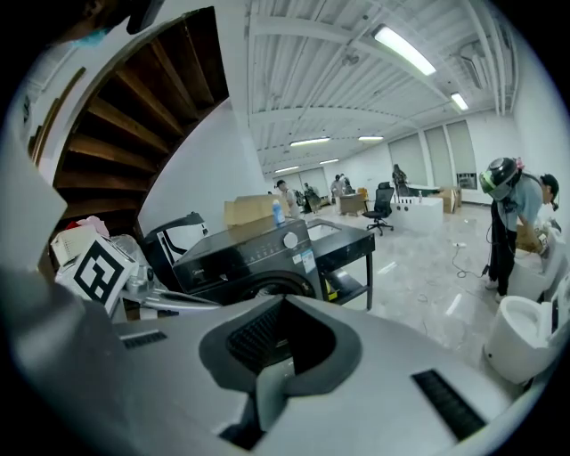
Given pixel 174,205 and pixel 263,292, the farther one from the lens is pixel 174,205.
Seen from the camera, of pixel 190,156 and pixel 284,123 the further one is pixel 284,123.
Comparing pixel 315,173 with pixel 223,134, the nearer to the camera is pixel 223,134.
In this image, the depth of pixel 325,118 is roughly 2.29 metres.
